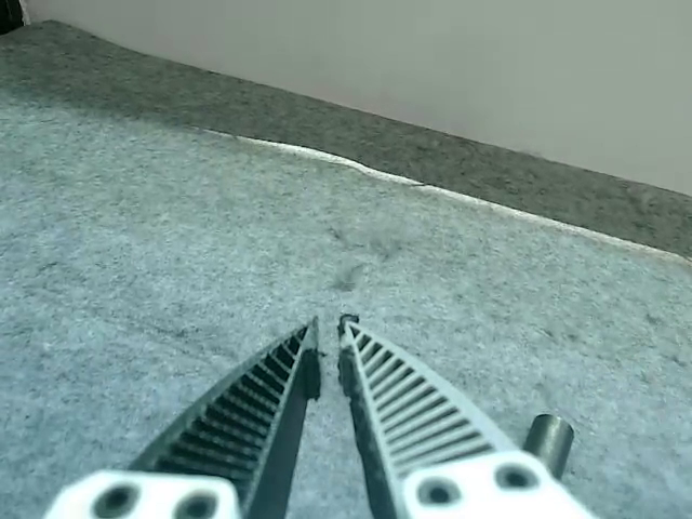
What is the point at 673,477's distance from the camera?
0.219m

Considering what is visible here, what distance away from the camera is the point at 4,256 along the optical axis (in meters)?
0.267

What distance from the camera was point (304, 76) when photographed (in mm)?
458

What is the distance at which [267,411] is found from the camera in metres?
0.097

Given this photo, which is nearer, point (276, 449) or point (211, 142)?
point (276, 449)

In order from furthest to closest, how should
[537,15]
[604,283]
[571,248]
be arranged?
[537,15] > [571,248] > [604,283]

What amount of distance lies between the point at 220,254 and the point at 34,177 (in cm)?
14.3

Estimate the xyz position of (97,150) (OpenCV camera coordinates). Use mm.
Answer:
(-179, -77, 352)

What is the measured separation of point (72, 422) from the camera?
0.672 ft

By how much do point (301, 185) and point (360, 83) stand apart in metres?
0.148

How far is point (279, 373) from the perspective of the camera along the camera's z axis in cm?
11.1

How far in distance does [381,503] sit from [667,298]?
0.304 m

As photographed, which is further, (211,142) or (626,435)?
(211,142)

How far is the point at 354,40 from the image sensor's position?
1.397 feet

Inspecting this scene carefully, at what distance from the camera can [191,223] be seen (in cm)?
30.8

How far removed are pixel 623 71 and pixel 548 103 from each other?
5.7 centimetres

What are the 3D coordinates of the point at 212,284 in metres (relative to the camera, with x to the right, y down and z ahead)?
(-0.075, 0.015, 0.271)

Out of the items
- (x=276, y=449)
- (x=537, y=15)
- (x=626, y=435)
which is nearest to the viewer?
(x=276, y=449)

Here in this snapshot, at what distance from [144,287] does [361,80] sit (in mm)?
281

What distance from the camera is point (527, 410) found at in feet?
0.779

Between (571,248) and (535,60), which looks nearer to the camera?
(571,248)

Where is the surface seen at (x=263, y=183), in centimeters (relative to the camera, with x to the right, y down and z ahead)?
(-6.0, -5.4, 35.0)

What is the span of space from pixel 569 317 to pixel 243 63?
36.7 centimetres
